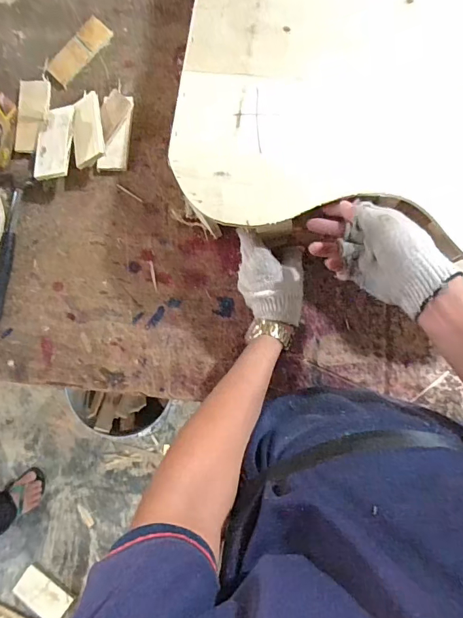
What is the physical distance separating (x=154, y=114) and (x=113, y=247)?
205 millimetres

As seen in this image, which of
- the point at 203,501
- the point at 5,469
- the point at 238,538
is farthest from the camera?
the point at 5,469

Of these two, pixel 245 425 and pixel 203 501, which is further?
pixel 245 425

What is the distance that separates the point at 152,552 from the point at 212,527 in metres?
0.083

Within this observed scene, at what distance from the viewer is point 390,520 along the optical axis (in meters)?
0.283

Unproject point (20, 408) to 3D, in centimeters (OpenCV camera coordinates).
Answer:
(-68.4, 32.1, 136.2)

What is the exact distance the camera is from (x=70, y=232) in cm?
63.1

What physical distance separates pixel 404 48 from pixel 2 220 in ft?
1.912

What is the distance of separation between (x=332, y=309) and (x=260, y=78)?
0.307 m

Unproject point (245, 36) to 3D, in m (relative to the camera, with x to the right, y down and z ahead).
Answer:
(0.017, -0.323, 0.499)

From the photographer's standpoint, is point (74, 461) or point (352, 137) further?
point (74, 461)

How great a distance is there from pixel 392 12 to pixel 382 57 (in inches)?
2.11

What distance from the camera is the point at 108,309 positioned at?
619 millimetres

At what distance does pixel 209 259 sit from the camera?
610 millimetres

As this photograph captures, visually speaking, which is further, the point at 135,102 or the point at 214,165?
the point at 135,102

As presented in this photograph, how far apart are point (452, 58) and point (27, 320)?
2.137 ft

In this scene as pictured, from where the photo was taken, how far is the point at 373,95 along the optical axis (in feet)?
1.602

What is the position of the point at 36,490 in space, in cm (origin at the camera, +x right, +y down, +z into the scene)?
(-61.6, 57.2, 133.0)

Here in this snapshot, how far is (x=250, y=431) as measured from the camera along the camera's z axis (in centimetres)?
44.8

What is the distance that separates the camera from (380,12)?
490 mm

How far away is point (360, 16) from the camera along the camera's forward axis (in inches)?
19.38

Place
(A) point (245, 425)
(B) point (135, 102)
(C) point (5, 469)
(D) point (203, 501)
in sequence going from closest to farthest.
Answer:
(D) point (203, 501) < (A) point (245, 425) < (B) point (135, 102) < (C) point (5, 469)

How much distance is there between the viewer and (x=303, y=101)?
0.494 metres
